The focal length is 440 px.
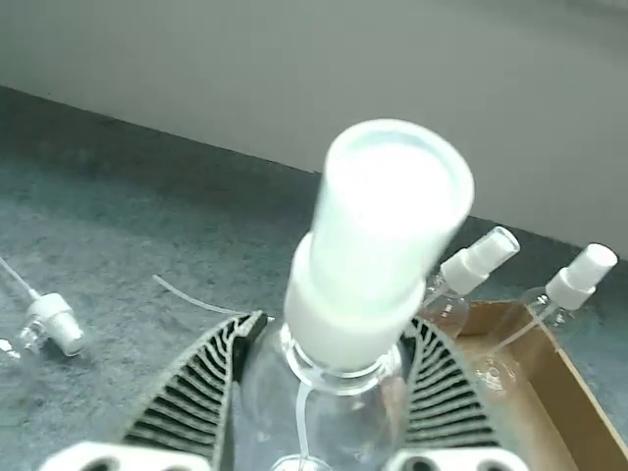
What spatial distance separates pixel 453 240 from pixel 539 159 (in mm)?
118

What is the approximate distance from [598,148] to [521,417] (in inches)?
10.74

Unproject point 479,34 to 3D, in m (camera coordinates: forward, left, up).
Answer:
(0.389, -0.135, 0.176)

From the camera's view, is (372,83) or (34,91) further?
(34,91)

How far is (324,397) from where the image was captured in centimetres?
9.6

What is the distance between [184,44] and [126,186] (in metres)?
0.15

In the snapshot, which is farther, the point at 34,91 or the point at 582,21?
the point at 34,91

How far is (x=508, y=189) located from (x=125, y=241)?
390mm

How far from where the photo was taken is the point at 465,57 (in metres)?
0.40

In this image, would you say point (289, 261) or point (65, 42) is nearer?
point (289, 261)

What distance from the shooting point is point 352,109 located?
17.94 inches

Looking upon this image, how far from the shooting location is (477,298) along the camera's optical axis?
420 millimetres

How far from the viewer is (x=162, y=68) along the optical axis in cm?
45.9

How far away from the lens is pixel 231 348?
0.10 metres

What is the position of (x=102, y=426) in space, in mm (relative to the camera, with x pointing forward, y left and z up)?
(266, 133, -114)

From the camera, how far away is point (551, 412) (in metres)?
0.34

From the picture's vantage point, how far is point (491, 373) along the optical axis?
340 mm

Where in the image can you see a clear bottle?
(324, 402)
